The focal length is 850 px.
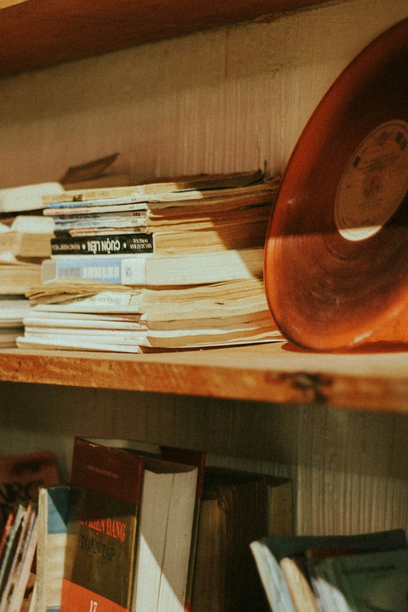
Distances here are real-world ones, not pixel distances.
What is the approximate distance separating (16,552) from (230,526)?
38cm

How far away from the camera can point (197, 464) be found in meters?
1.07

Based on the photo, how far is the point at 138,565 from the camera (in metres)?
1.06

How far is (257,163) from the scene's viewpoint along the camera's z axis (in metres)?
1.25

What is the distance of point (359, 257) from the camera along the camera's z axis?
0.98m

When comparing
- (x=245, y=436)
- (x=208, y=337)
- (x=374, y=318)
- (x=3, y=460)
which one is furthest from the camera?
(x=3, y=460)

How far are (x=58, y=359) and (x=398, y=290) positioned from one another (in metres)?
0.41

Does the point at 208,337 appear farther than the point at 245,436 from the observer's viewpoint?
No

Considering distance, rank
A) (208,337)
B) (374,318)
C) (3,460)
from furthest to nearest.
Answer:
(3,460) > (208,337) > (374,318)

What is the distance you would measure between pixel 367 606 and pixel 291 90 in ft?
2.35

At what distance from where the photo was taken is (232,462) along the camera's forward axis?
1.26 metres

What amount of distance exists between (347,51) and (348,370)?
1.92 ft

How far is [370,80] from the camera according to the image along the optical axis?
3.34ft

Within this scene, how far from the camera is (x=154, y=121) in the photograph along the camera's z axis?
139cm

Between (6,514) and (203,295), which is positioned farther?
(6,514)

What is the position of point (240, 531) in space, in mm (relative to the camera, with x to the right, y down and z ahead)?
(47, 290, 1089)

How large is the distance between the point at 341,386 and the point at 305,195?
0.40 meters

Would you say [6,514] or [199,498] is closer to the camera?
[199,498]

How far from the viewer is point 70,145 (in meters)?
1.53

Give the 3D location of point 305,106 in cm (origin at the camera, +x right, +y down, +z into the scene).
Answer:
(14, -28, 119)

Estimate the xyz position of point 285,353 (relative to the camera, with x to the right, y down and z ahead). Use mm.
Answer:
(92, 54, 971)

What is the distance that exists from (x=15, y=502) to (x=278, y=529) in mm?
534

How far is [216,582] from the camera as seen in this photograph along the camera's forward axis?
107 cm
